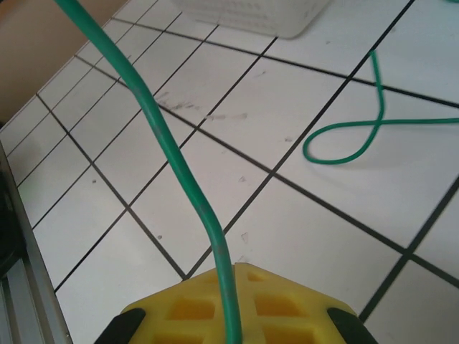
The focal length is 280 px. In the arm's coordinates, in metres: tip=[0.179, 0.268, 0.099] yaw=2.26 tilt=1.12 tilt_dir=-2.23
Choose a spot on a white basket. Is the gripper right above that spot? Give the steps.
White basket: at (282, 18)
Going straight down, the gripper lands at: (301, 316)
Gap right in the image ≈ 0.031 m, ignoring height (the point only appears left of the landing spot because of the viewpoint)
Gap up in the image ≈ 0.231 m
Image right, in the arm's axes = (cos(yaw), sin(yaw)) = (cos(2.26), sin(2.26)) = (-0.636, 0.772)
Image up, in the arm's axes = (-sin(yaw), cos(yaw)) = (-0.772, -0.636)
Move = gap right × image right + gap up × image up = 0.031 × (-0.636, 0.772) + 0.231 × (-0.772, -0.636) = (-0.198, -0.123) m
New position = tip + move = (0.179, 0.268) + (-0.198, -0.123) = (-0.019, 0.145) m
Length of the move = √((-0.198)² + (-0.123)²) = 0.233 m
Lined up (within 0.02 m)? 0.233 ≥ 0.02, so no
